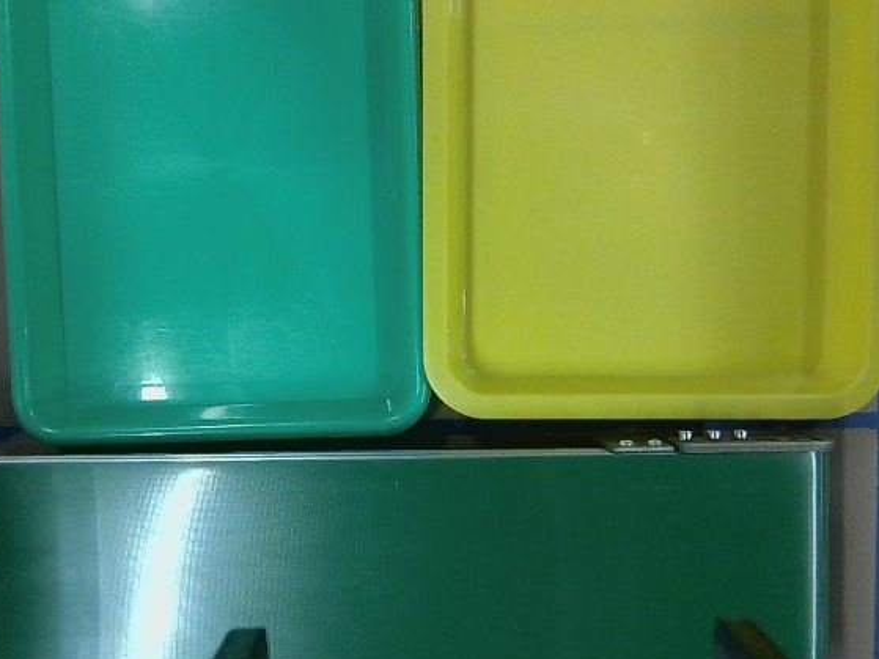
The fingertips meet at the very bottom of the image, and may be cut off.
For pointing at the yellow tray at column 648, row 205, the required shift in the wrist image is up.
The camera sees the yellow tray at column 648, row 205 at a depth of 44.0 cm.
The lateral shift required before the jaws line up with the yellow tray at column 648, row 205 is 11.7 cm to the right.
